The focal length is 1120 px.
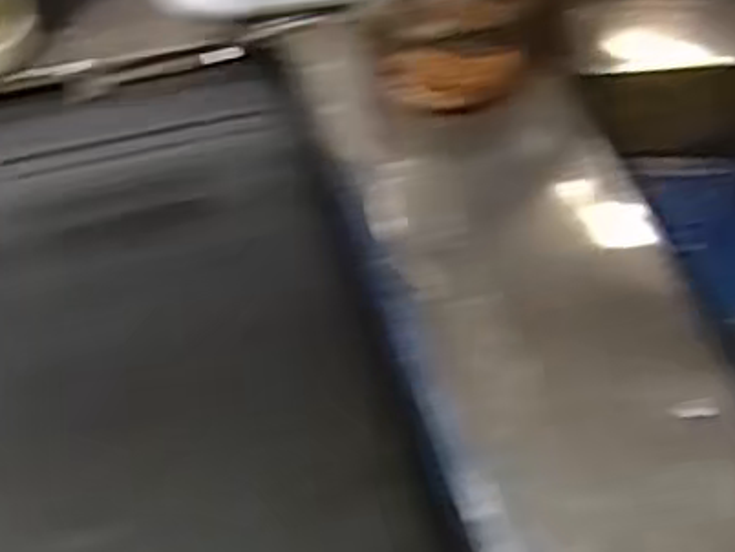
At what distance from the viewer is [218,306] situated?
497 millimetres

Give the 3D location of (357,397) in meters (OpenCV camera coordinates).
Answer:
(-0.005, 0.052, 0.485)

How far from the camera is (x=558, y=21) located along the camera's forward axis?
1.945 ft

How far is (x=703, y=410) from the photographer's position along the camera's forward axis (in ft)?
1.607

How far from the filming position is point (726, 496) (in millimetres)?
462

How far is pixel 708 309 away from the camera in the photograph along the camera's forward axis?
0.534 meters

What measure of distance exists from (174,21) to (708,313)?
1.006 feet

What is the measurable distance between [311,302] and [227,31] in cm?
17.6

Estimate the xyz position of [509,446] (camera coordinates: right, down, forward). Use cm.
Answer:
(5.8, 7.0, 47.6)

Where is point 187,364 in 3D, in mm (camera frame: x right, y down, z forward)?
(-80, 39, 496)

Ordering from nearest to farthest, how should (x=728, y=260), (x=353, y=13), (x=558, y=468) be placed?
(x=558, y=468), (x=353, y=13), (x=728, y=260)

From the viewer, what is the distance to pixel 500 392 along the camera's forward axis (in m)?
0.487

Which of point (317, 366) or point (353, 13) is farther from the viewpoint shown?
point (353, 13)

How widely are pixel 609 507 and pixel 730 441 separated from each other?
0.062 m

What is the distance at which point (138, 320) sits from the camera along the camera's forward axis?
501 millimetres

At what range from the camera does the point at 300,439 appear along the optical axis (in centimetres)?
48.2

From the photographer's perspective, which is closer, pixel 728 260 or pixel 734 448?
pixel 734 448

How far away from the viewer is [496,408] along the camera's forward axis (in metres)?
0.484

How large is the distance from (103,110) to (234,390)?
0.618 feet

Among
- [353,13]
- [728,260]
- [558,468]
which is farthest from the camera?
[728,260]

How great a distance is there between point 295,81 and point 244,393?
187 mm

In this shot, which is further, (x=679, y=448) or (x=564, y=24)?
(x=564, y=24)

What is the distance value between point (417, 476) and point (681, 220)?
25.5cm
